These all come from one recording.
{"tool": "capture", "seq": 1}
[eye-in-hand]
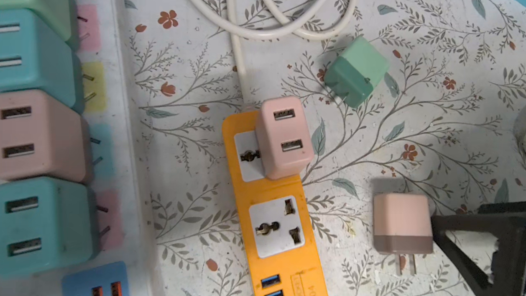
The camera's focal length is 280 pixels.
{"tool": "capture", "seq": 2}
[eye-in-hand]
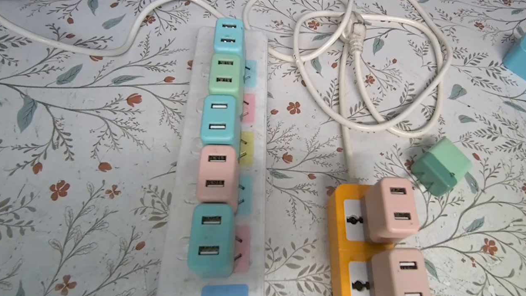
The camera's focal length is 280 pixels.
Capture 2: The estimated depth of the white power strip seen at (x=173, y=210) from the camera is 229 mm.
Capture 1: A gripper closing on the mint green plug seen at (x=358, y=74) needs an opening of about 50 mm.
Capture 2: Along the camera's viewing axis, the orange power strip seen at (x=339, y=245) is 235 mm out.
